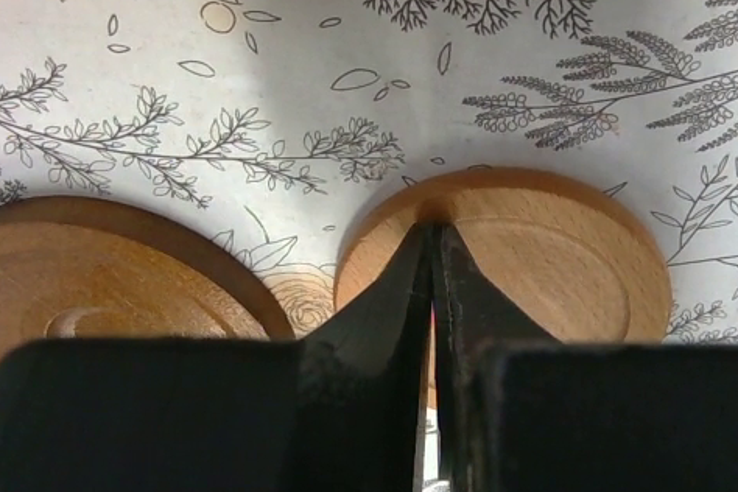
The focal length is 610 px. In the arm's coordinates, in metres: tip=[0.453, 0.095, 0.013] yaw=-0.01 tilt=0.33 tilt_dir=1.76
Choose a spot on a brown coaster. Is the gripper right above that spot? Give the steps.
Brown coaster: pixel (45, 267)
Spot straight below the gripper: (436, 216)
Gap right in the image ≈ -0.105 m
Gap up in the image ≈ -0.015 m
Image right, in the arm's axes = (cos(yaw), sin(yaw)) = (cos(-0.01), sin(-0.01)) = (1.000, -0.010)
Image up, in the arm's axes = (-sin(yaw), cos(yaw)) = (0.010, 1.000)
Move = gap right × image right + gap up × image up = -0.105 × (1.000, -0.010) + (-0.015) × (0.010, 1.000) = (-0.105, -0.014) m
Goal = tip + move = (0.453, 0.095) + (-0.105, -0.014) = (0.348, 0.081) m
Distance to move = √((-0.105)² + (-0.014)²) = 0.106 m
Lined up (within 0.02 m)? 0.106 ≥ 0.02, so no
